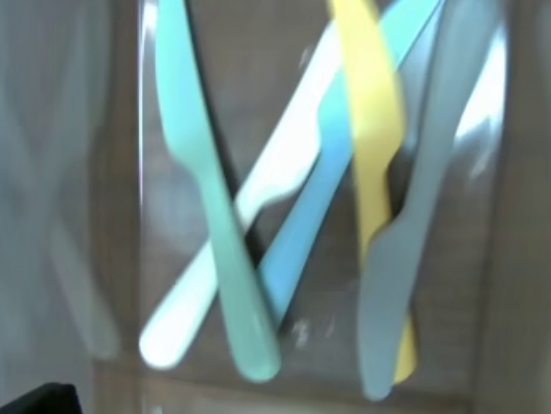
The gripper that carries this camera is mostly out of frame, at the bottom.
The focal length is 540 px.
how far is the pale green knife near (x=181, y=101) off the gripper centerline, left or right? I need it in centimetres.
left 6.6
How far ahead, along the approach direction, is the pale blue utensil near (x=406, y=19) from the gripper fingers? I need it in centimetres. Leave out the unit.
15.9
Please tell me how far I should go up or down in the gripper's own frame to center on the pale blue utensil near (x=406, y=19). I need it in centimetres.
up 5.1
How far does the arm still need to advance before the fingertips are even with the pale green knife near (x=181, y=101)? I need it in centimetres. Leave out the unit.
16.2
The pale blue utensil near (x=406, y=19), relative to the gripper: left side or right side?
right
